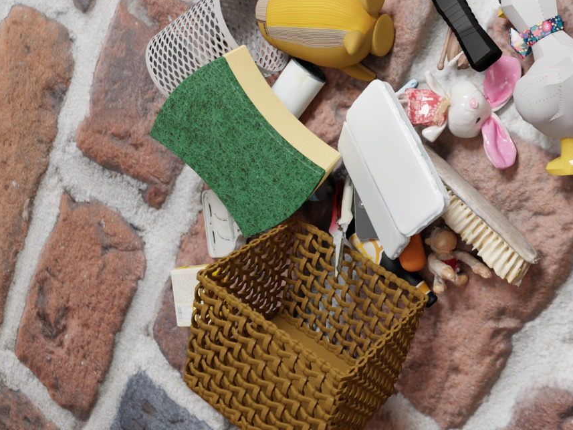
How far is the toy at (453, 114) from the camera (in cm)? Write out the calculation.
Opposite edges: (397, 94), (512, 94)
Actual size: about 16.3 cm
Apparent size = 512 - 397 = 115 px
Focal length: about 610 px
Distance from the camera = focal length * actual size / apparent size = 610 * 16.3 / 115 = 86.5 cm
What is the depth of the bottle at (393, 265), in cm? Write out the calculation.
Opposite edges: (352, 233), (436, 301)
Actual size: about 16.5 cm
Apparent size = sqrt((436 - 352)^2 + (301 - 233)^2) = 108 px
Distance from the camera = focal length * actual size / apparent size = 610 * 16.5 / 108 = 93.2 cm
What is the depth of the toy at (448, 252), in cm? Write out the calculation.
Opposite edges: (443, 226), (461, 286)
Actual size: about 9.1 cm
Apparent size = sqrt((461 - 443)^2 + (286 - 226)^2) = 63 px
Distance from the camera = focal length * actual size / apparent size = 610 * 9.1 / 63 = 88.1 cm
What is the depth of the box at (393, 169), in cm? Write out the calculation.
Opposite edges: (356, 97), (422, 229)
Actual size: about 20.4 cm
Apparent size = sqrt((422 - 356)^2 + (229 - 97)^2) = 148 px
Distance from the camera = focal length * actual size / apparent size = 610 * 20.4 / 148 = 84.1 cm
